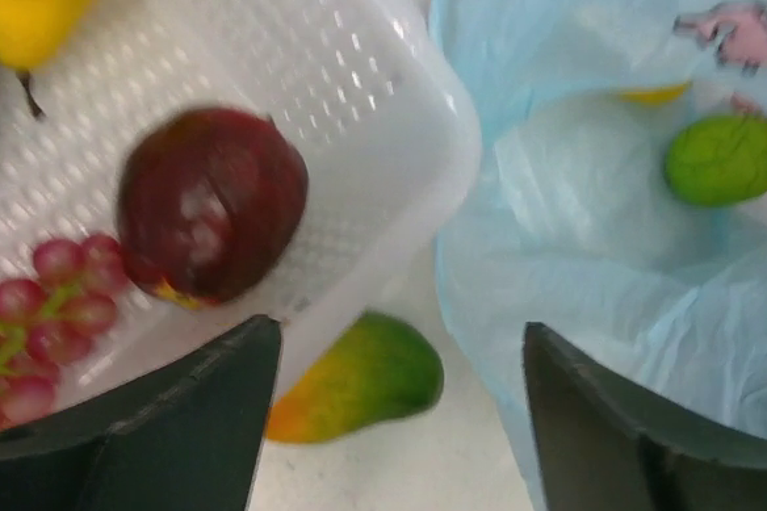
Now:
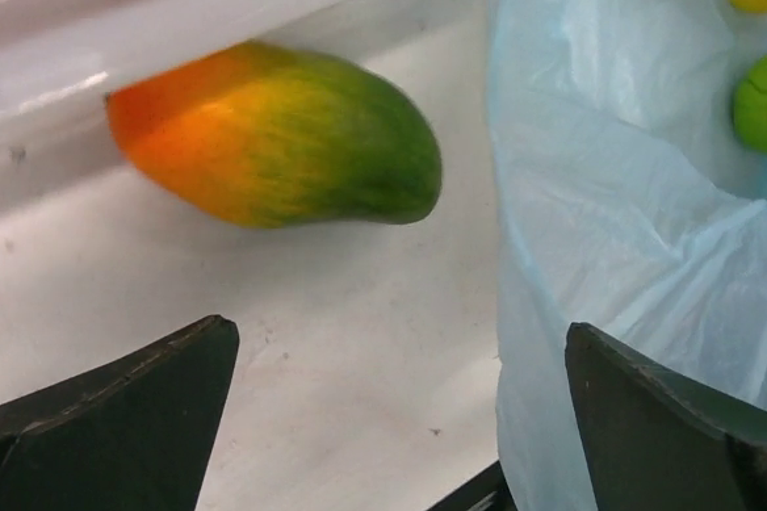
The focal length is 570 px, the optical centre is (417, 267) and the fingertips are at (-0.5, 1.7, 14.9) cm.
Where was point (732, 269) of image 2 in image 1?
[685, 352]
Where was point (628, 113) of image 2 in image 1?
[580, 225]
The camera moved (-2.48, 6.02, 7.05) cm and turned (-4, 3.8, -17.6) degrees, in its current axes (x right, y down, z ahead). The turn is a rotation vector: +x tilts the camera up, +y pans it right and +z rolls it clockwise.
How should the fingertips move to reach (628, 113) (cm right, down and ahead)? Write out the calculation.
Same point in image 1: (580, 225)
Lens distortion: small
Without the rotation = (580, 225) rotated by (4, -3.8, 17.6) degrees = (552, 231)
Shift in y = 231 - 113 = 118 px
Pixels from centre = 231 - 267 = -36 px
Depth = (focal length * move down - pixels from centre * move ahead) / shift = (570 * 6.02 - (-36) * 7.05) / 118 = (3431.4 - (-253.8)) / 118 = 3685.2 / 118 = 31.2 cm
Right of the camera = (x - centre x) * depth / focal length = (628 - 417) * 31.2 / 570 = 11.5 cm
Down from the camera = (y - centre y) * depth / focal length = (113 - 267) * 31.2 / 570 = -8.4 cm
Offset = (right, down, depth) - fingertips = (11.5, -8.4, 31.2) - (-0.5, 1.7, 14.9) = (12.0, -10.1, 16.3) cm
If I closed now, would that point be between the fingertips? no
